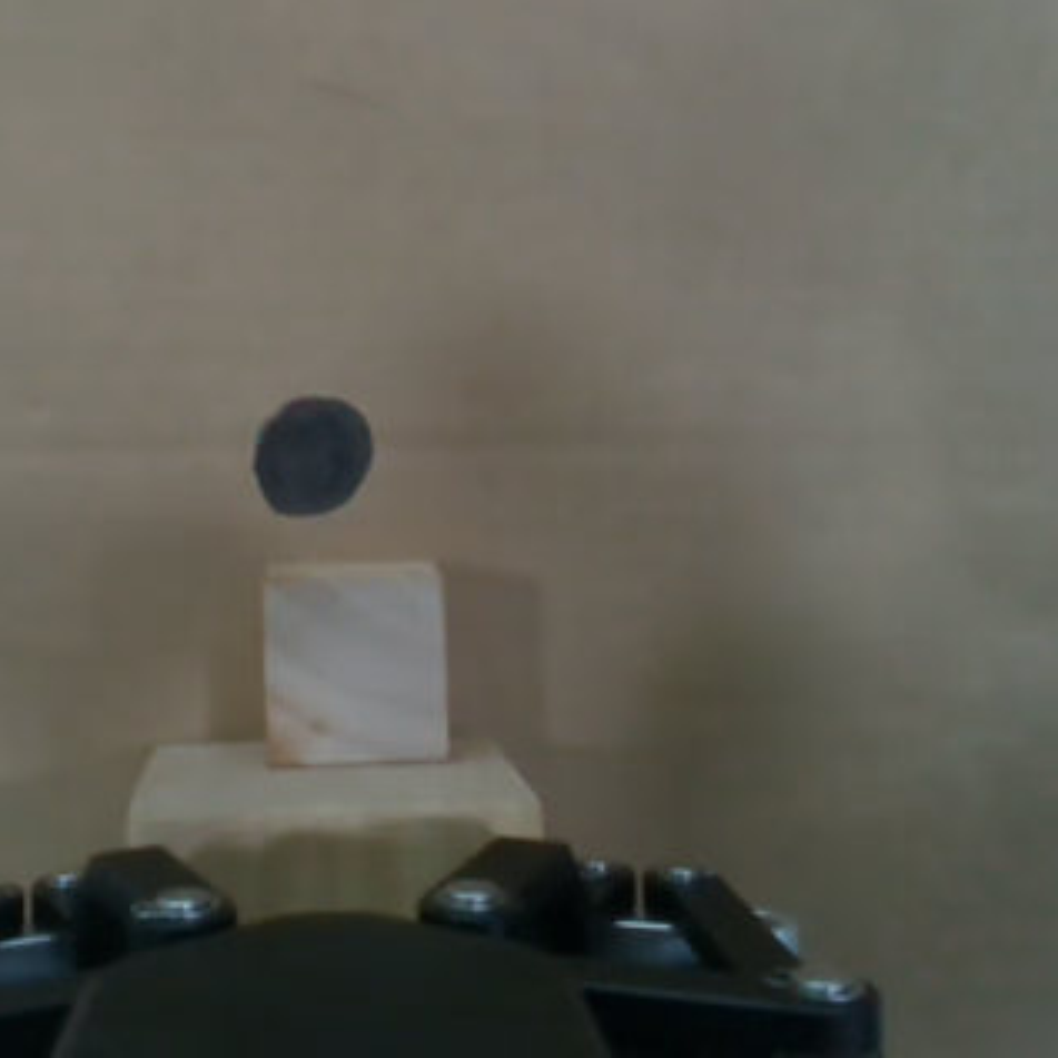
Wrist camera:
In this picture, how far from the camera is the block seen at <355, 622>?
Answer: 20.1 centimeters.
Looking at the picture, what's the actual width of the block seen at <355, 622>?
Answer: 2.4 centimeters.
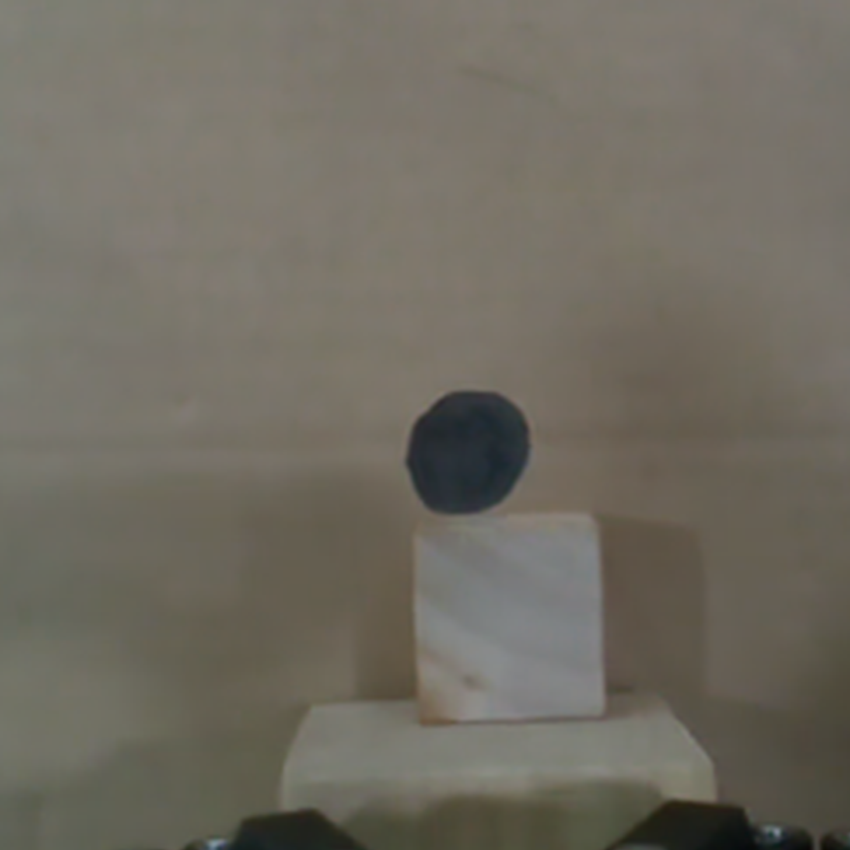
In this picture, how far from the camera is the block seen at <512, 648>?
Answer: 20.3 centimeters.
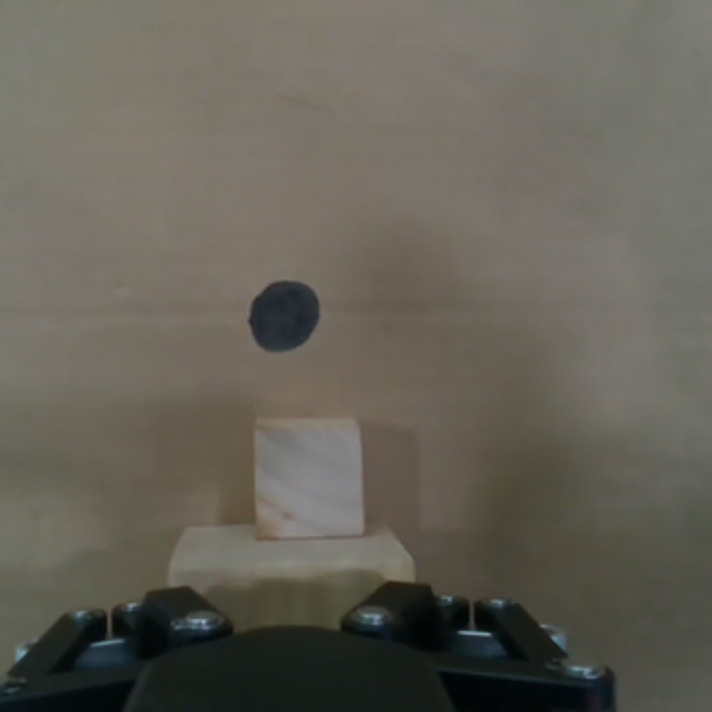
In this picture, how far from the camera is the block seen at <307, 475>?
Answer: 20.1 centimeters.
